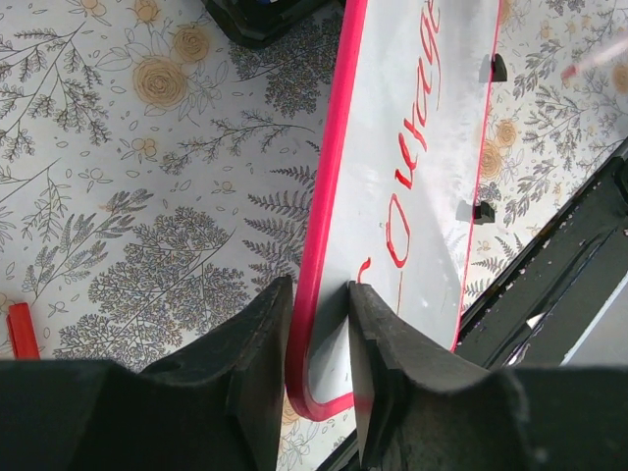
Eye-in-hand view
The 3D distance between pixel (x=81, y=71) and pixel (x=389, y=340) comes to 32 centimeters.
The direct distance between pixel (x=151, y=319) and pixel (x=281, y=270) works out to 11 centimeters.
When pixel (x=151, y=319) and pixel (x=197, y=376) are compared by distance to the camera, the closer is pixel (x=197, y=376).
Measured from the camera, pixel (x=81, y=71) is 31 centimeters away.
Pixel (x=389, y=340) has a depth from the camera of 9 centimeters.
